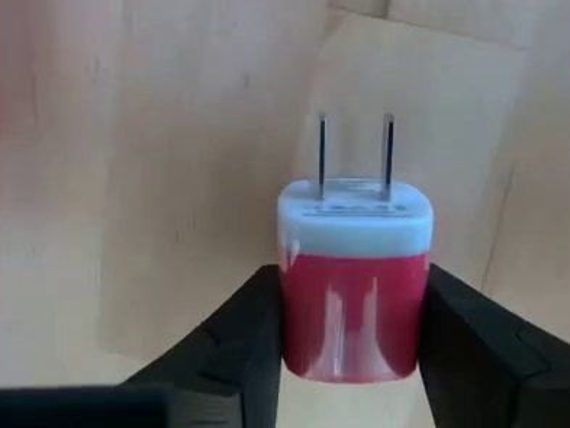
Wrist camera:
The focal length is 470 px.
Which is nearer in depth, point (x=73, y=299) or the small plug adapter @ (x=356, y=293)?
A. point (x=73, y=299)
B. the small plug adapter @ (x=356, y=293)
B.
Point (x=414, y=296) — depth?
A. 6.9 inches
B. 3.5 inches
B.
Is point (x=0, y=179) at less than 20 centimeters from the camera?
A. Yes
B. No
A.
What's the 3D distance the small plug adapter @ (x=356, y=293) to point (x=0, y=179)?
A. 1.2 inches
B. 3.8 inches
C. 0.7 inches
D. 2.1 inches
B.
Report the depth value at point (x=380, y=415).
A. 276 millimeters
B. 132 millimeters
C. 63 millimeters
B.
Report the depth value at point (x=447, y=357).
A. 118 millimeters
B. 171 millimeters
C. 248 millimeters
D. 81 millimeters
D.
